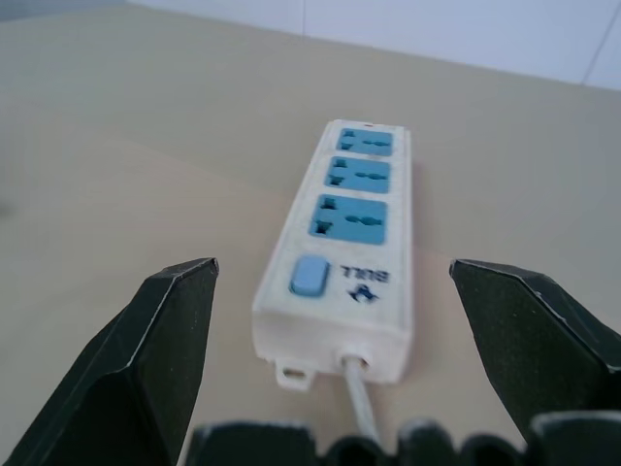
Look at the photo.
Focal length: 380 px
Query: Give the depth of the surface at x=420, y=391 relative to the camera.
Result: Depth: 15.3 cm.
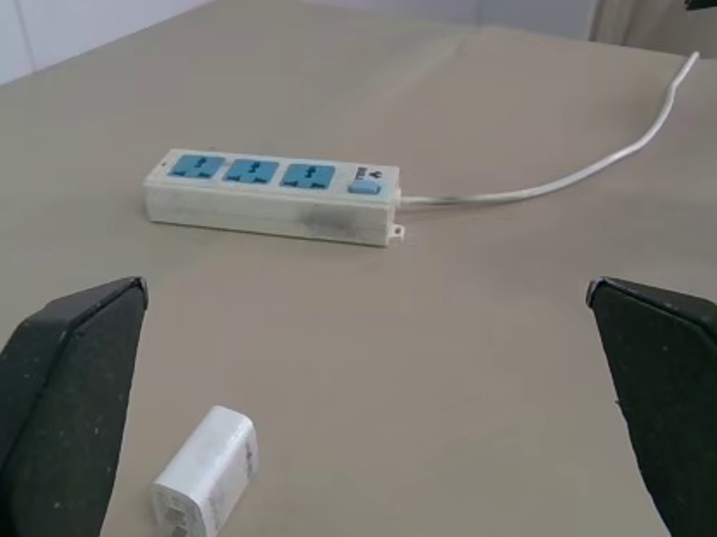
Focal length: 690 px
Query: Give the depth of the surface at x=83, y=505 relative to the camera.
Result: Depth: 7.4 cm.
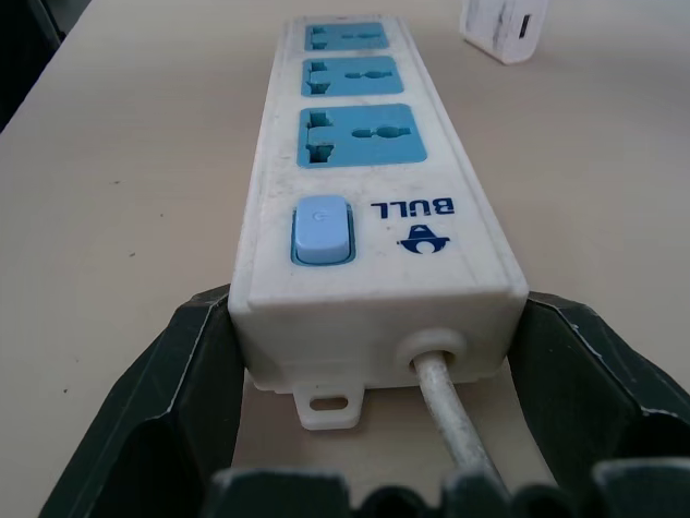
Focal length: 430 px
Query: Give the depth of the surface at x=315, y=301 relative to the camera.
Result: Depth: 7.7 cm.
